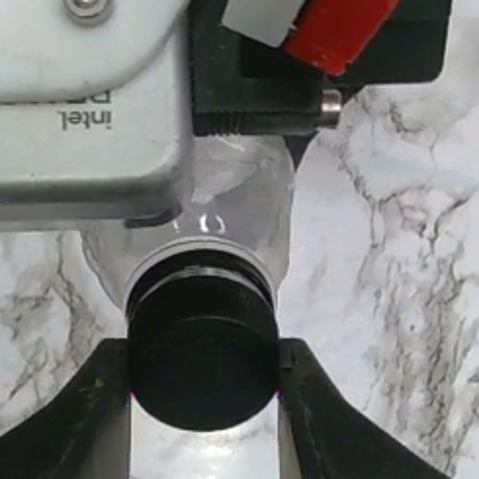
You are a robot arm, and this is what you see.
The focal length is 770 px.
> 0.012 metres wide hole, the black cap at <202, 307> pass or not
No.
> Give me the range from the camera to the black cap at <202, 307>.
0.139 metres.
